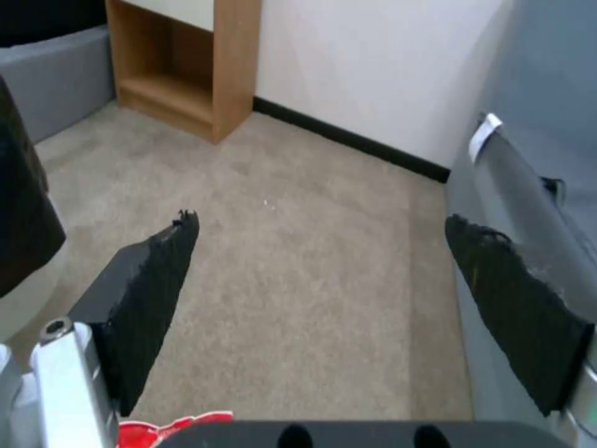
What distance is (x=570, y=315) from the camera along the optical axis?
0.247 feet

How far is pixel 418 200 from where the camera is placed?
1.068 meters

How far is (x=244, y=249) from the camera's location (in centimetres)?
74.0

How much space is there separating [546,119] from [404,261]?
519 mm

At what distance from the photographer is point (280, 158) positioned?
3.504 ft

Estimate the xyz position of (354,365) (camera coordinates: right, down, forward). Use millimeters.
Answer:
(106, 203, 588)

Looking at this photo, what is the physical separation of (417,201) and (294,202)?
45.5cm

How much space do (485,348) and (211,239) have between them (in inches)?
23.77

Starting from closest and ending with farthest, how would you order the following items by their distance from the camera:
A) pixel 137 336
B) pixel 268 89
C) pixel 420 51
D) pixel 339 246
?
pixel 137 336 → pixel 339 246 → pixel 420 51 → pixel 268 89

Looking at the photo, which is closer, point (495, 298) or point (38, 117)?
point (495, 298)

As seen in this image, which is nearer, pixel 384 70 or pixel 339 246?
pixel 339 246

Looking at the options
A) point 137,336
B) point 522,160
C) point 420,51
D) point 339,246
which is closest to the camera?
point 137,336

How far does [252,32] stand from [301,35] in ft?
0.598

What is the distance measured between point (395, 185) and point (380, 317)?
0.526 metres

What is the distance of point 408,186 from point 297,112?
1.633 feet

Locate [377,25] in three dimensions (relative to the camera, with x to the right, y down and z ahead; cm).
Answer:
(27.1, -52.2, 104.5)

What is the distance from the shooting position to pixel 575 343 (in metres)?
0.074

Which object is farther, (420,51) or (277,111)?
(277,111)

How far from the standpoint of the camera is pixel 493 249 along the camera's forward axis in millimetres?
101

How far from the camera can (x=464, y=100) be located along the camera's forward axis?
1060mm

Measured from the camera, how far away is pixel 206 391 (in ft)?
1.641

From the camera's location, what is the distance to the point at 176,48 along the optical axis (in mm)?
1256

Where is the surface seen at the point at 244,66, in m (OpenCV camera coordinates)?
(-0.204, -0.447, 1.121)
